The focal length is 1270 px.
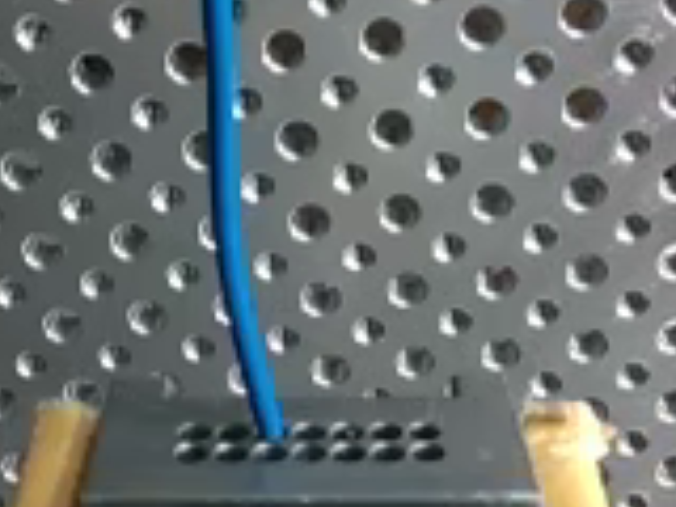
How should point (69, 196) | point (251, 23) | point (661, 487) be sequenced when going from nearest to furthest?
point (251, 23) → point (69, 196) → point (661, 487)

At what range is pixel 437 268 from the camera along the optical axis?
284 mm

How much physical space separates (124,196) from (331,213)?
0.148ft

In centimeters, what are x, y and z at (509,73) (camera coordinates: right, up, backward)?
(3.5, 3.7, -26.1)

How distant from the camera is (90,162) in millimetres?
269

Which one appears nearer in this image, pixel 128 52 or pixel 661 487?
pixel 128 52

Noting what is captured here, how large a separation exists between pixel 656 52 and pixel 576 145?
0.081ft

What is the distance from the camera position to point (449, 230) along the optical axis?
0.28 m

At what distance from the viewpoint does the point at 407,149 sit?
27.0cm

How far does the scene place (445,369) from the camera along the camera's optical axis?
0.30 meters

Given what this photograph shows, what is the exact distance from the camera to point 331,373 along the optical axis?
30.2 cm

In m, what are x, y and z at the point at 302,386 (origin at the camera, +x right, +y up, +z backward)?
(-0.009, -0.032, -0.300)

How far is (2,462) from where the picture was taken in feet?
1.02

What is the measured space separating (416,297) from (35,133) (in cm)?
9.2

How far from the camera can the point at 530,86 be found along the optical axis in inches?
10.34

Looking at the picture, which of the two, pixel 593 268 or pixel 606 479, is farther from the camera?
pixel 606 479

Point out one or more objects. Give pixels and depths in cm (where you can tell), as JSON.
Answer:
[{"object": "blue cable", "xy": [217, 86]}, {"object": "grey connector", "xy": [306, 500], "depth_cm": 11.3}]

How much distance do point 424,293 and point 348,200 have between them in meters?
0.03
